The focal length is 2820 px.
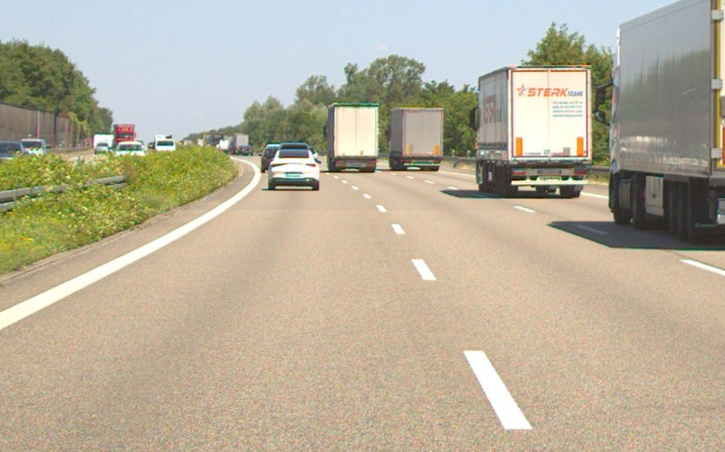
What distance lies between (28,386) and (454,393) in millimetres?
2642

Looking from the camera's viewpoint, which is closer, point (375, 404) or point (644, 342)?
point (375, 404)

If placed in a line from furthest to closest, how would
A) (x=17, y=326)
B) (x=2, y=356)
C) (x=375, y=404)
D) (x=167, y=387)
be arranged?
(x=17, y=326) > (x=2, y=356) > (x=167, y=387) > (x=375, y=404)

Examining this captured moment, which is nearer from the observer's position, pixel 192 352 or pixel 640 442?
pixel 640 442

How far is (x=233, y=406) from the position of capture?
16491mm

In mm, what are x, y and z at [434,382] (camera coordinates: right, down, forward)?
(463, 995, 18068)

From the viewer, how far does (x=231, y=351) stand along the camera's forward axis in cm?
2047

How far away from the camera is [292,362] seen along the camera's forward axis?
19.7 metres

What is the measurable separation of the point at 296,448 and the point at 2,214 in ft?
81.7

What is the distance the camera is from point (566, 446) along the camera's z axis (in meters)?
14.3

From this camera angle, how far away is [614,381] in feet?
59.7

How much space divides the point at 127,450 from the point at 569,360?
6.38 metres

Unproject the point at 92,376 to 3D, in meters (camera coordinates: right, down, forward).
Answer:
(-1.76, 0.98, 18.51)

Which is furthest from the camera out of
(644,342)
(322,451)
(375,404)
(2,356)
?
(644,342)

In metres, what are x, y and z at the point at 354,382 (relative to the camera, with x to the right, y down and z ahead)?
(-0.05, 0.99, 18.02)

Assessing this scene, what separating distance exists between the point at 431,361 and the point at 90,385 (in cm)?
303

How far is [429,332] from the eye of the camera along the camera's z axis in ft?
75.0

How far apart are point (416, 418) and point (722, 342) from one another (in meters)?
6.71

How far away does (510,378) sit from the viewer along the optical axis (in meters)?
18.5

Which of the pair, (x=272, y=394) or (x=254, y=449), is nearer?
(x=254, y=449)

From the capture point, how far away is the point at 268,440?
1465 centimetres

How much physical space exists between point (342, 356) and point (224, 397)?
3.37 meters

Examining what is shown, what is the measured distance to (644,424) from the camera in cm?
1548
